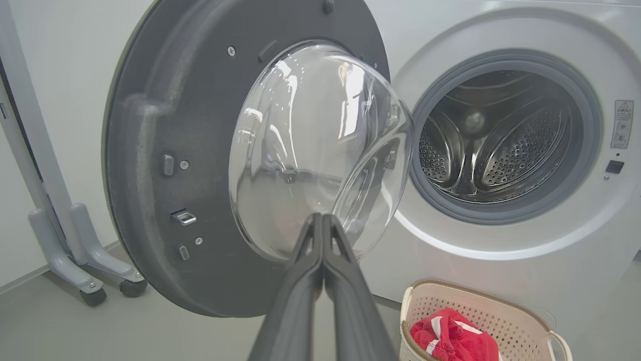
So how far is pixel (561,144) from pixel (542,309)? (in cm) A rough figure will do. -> 34 centimeters
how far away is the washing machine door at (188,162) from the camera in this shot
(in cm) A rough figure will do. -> 21 centimeters
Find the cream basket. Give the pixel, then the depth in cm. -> (492,315), 57 centimeters
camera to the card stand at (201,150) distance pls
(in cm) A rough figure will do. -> no card stand visible
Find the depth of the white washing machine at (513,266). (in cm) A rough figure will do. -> 54 centimeters
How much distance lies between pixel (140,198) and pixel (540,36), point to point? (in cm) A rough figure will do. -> 57 centimeters
